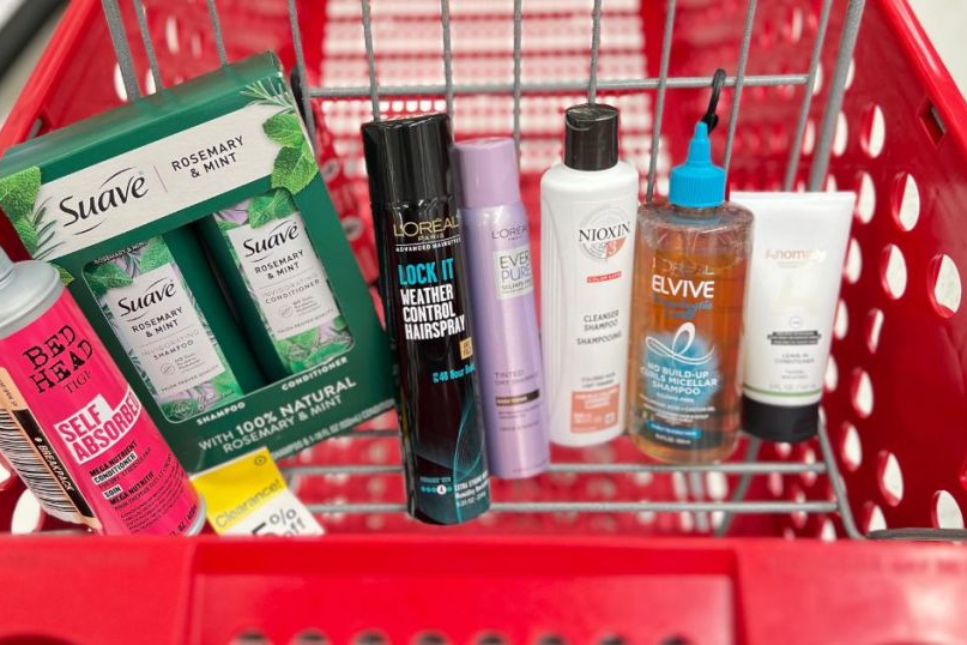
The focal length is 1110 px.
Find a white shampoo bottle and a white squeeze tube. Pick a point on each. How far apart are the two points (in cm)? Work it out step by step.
White shampoo bottle: at (587, 279), depth ≈ 65.8 cm
White squeeze tube: at (792, 306), depth ≈ 68.2 cm
Difference in the image plane ≈ 13.0 cm
Depth difference = 68.2 − 65.8 = 2.4 cm
Straight-line distance = √(difference in the image plane² + depth difference²) = √(13.0² + 2.4²) = 13.2 cm
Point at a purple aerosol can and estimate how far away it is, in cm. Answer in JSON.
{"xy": [503, 307], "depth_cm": 65.2}
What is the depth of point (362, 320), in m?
0.68
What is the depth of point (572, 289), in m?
0.66
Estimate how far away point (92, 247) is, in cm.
61.3
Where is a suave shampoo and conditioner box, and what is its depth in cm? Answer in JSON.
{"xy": [168, 270], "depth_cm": 63.7}
